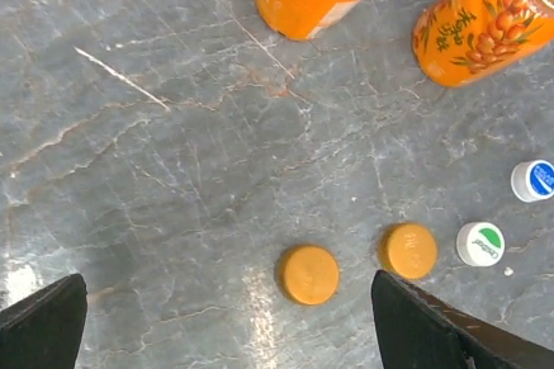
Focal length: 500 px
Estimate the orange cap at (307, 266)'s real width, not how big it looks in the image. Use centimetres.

Roughly 4.0 cm.

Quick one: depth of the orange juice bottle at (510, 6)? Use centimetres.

Somewhere near 28.3 cm.

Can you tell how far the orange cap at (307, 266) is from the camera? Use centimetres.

It's 32.0 cm away.

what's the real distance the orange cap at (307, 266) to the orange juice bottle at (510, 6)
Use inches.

About 7.6 in apart.

